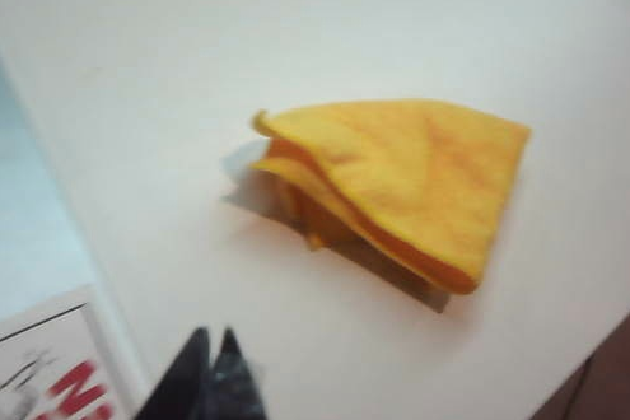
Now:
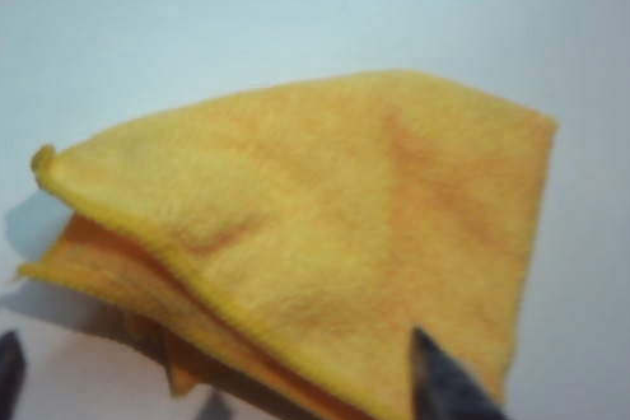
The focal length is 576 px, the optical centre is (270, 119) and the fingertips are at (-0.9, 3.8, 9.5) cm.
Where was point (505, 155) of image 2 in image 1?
[496, 144]
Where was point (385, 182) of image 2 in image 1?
[424, 150]
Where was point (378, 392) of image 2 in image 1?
[419, 241]
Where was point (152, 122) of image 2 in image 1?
[303, 108]
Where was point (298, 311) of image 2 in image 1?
[378, 198]
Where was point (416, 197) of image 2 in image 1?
[442, 160]
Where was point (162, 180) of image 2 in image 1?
[313, 128]
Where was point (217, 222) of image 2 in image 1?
[338, 150]
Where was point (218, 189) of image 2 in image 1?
[338, 137]
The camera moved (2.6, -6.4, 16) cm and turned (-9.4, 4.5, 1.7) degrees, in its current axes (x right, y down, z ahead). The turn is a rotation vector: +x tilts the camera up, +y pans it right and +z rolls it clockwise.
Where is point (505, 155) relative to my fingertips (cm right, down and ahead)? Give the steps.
Match in image 1: (496, 144)
Lens distortion: small
Corrected for the turn = (496, 144) rotated by (9.4, -4.5, -1.7) degrees = (446, 44)
Parallax in y = 44 - 155 = -111 px
Pixels from centre = 44 - 119 = -75 px
Depth = (focal length * move down - pixels from centre * move ahead) / parallax = (576 * (-6.4) - (-75) * 16) / (-111) = (-3686.4 - (-1200)) / (-111) = -2486.4 / (-111) = 22.4 cm
Right of the camera = (x - centre x) * depth / focal length = (505 - 270) * 22.4 / 576 = 9.1 cm
Down from the camera = (y - centre y) * depth / focal length = (155 - 119) * 22.4 / 576 = 1.4 cm
Offset = (right, down, depth) - fingertips = (9.1, 1.4, 22.4) - (-0.9, 3.8, 9.5) = (10.0, -2.4, 12.9) cm
If I closed now, would that point be between the fingertips? no
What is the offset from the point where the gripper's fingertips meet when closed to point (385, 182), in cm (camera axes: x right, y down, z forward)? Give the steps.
Match in image 1: (424, 150)
Lens distortion: small
Corrected for the turn = (424, 150) rotated by (9.4, -4.5, -1.7) degrees = (376, 52)
Parallax in y = 52 - 182 = -130 px
Pixels from centre = 52 - 119 = -67 px
Depth = (focal length * move down - pixels from centre * move ahead) / parallax = (576 * (-6.4) - (-67) * 16) / (-130) = (-3686.4 - (-1072)) / (-130) = -2614.4 / (-130) = 20.1 cm
Right of the camera = (x - centre x) * depth / focal length = (385 - 270) * 20.1 / 576 = 4.0 cm
Down from the camera = (y - centre y) * depth / focal length = (182 - 119) * 20.1 / 576 = 2.2 cm
Offset = (right, down, depth) - fingertips = (4.0, 2.2, 20.1) - (-0.9, 3.8, 9.5) = (4.9, -1.6, 10.6) cm
If I closed now, would that point be between the fingertips? no
